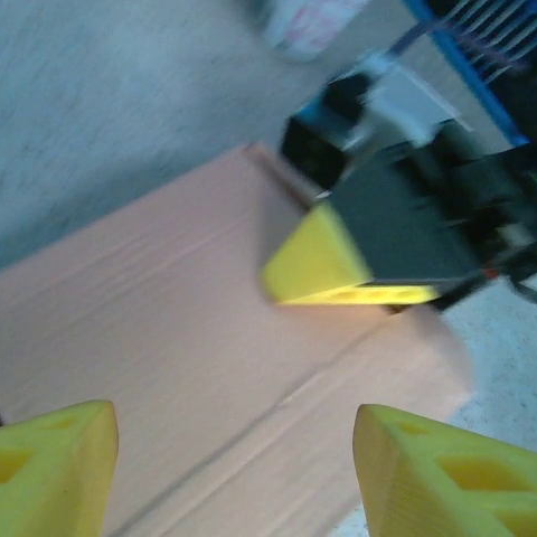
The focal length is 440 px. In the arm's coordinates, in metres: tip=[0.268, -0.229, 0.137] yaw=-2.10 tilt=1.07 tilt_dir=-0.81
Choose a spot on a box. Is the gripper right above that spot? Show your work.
Box: pixel (145, 313)
Going straight down, the gripper lands at: (153, 457)
Error right in the image ≈ -0.007 m
Error up in the image ≈ 0.048 m
Image right, in the arm's axes = (cos(yaw), sin(yaw)) = (cos(-2.10), sin(-2.10)) = (-0.505, -0.863)
Image up, in the arm's axes = (-sin(yaw), cos(yaw)) = (0.863, -0.505)
Move = error right * image right + error up * image up = -0.007 * (-0.505, -0.863) + 0.048 * (0.863, -0.505) = (0.045, -0.018) m
Target = tip + move = (0.268, -0.229) + (0.045, -0.018) = (0.313, -0.247) m
Distance to move = sqrt(0.045^2 + (-0.018)^2) = 0.048 m
Lined up (within 0.02 m)? 0.048 >= 0.02, so no
